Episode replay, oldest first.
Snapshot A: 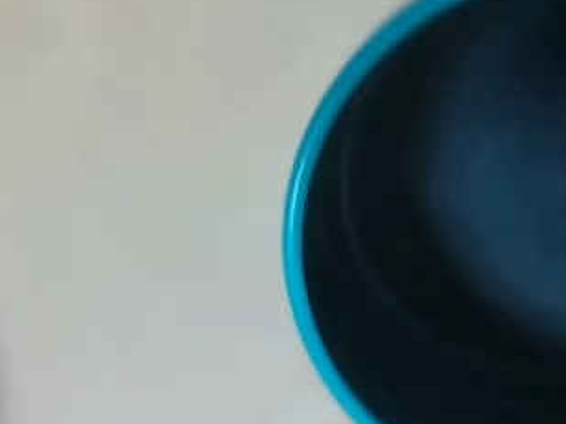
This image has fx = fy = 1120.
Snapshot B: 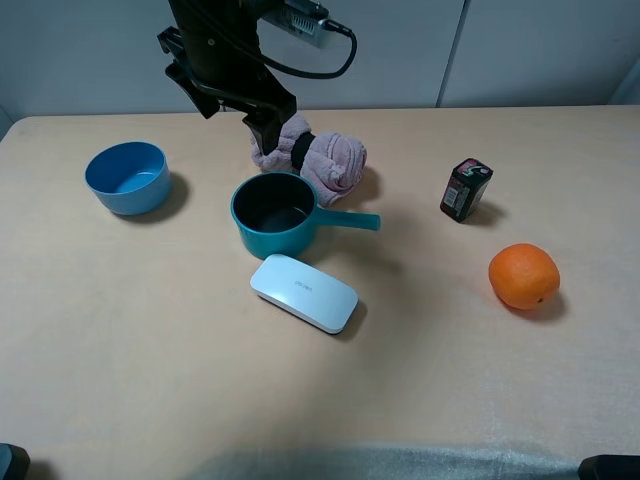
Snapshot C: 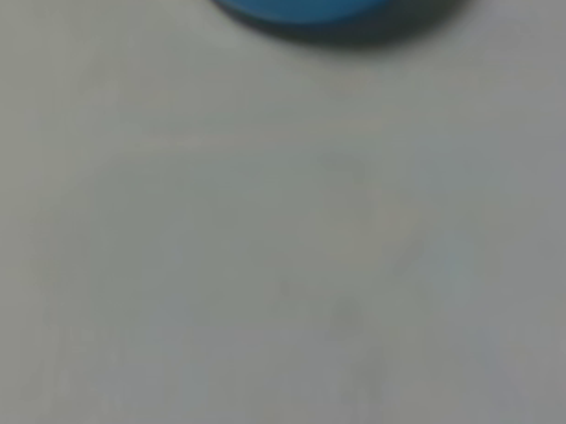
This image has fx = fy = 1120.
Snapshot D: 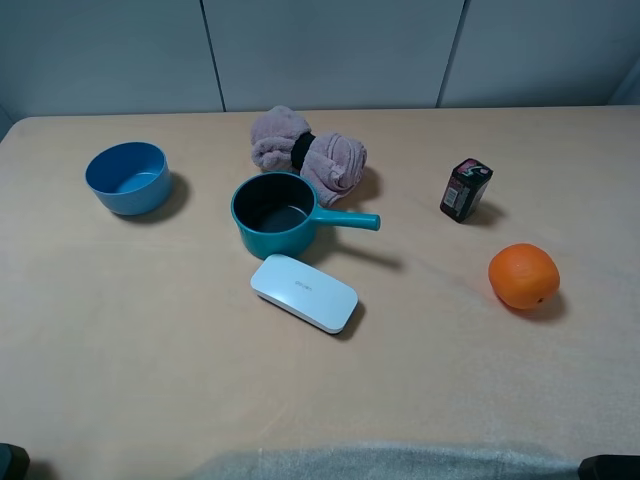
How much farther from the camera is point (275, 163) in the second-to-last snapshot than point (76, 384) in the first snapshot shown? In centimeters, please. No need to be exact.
14
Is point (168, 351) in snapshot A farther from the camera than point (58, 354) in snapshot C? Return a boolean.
False
